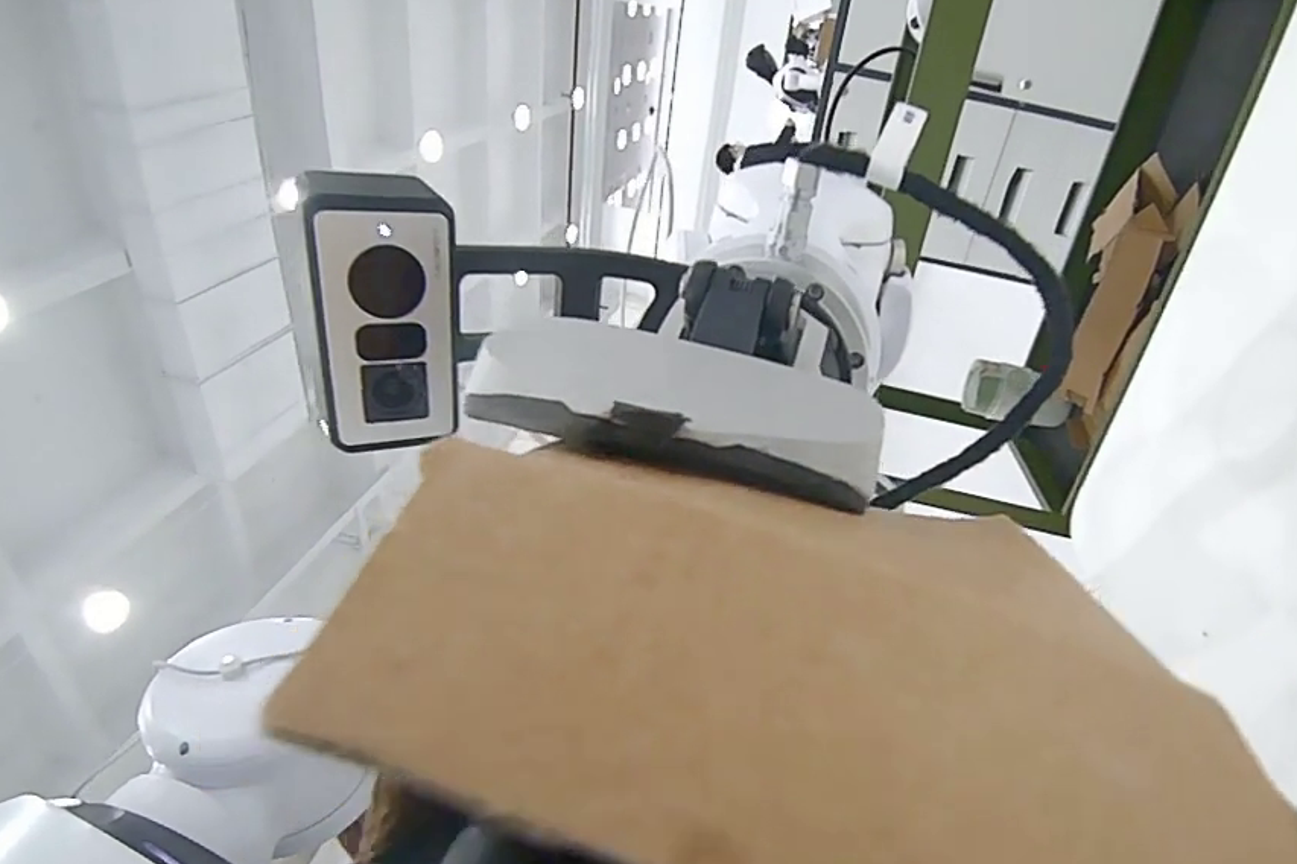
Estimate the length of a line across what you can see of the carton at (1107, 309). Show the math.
Physical size ≈ 29.2 cm
Edges: (1071, 400), (1165, 170)
Size in pixels = √((1165 − 1071)² + (400 − 170)²) = 248 px
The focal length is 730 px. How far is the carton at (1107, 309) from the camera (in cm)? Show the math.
Depth = focal length × physical size / size in pixels = 730 × 29.2 / 248 = 86.0 cm
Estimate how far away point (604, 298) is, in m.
0.224
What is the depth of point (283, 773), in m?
0.409
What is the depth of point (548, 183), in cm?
621.5
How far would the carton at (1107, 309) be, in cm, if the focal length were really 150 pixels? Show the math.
Depth = focal length × physical size / size in pixels = 150 × 29.2 / 248 = 17.7 cm
